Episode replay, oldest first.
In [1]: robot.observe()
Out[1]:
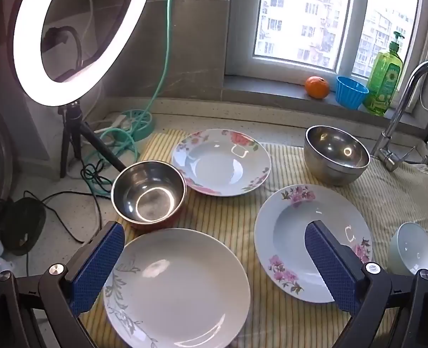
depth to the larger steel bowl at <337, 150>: 0.413m
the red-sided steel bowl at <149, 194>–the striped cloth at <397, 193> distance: 0.543m
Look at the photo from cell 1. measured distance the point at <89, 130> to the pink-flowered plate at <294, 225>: 0.381m
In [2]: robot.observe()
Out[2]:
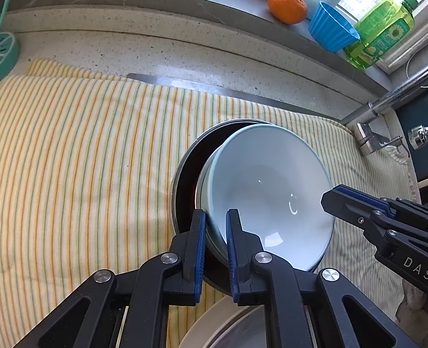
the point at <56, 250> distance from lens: 0.151m
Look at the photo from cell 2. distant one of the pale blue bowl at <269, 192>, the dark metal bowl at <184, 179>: The pale blue bowl
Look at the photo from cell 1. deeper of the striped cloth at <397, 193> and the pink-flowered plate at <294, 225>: The striped cloth
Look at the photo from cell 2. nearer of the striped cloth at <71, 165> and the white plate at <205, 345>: The white plate
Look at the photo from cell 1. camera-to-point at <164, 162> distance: 0.334m
